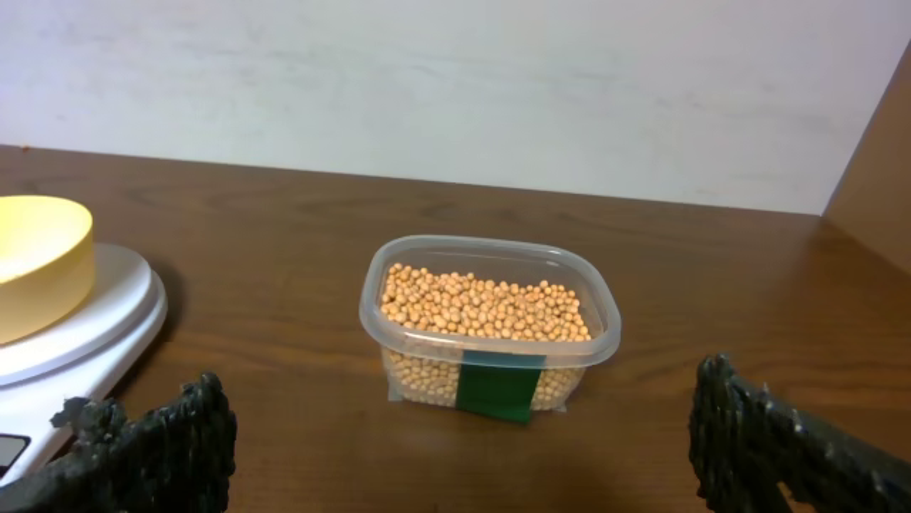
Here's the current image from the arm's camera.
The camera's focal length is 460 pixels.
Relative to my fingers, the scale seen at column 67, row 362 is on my left.
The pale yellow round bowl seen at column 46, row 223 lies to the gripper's left.
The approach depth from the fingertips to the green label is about fifteen centimetres.
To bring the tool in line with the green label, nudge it right.
